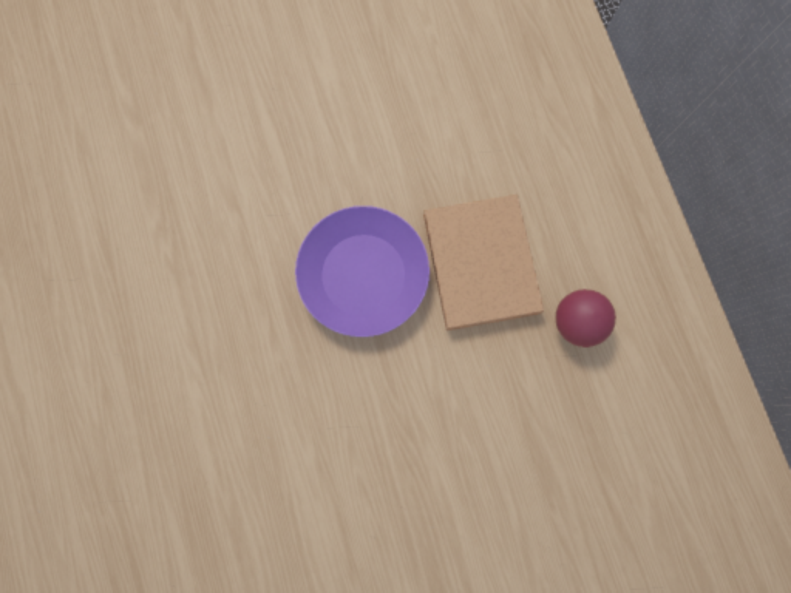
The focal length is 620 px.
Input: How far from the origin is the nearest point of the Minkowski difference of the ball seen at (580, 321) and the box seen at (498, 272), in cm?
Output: 0.8
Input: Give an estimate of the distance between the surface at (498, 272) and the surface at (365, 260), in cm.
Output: 10.3
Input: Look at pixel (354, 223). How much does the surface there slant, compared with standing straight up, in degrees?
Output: 46
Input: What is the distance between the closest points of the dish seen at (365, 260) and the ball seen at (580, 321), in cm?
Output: 9.7
